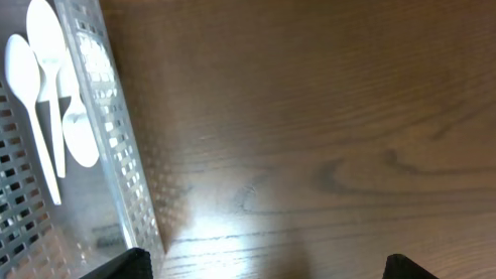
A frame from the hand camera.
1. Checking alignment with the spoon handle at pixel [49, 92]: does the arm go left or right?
Left, judging by the image.
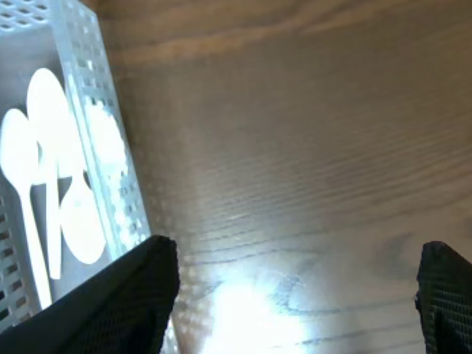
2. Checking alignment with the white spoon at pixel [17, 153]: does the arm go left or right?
Left, judging by the image.
